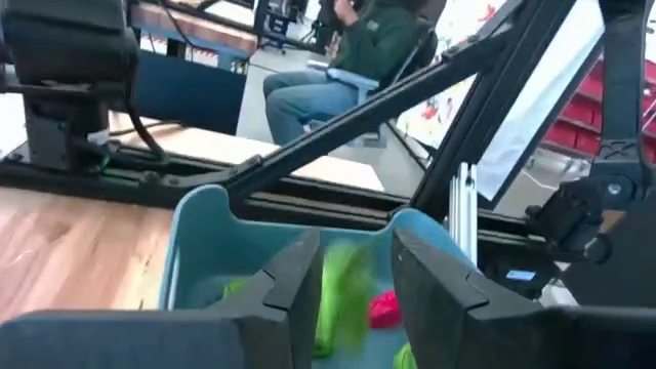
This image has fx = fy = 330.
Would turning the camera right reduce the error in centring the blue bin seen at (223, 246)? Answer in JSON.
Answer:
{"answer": "no"}
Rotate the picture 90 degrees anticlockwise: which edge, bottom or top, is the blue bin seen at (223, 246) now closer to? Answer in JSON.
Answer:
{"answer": "bottom"}
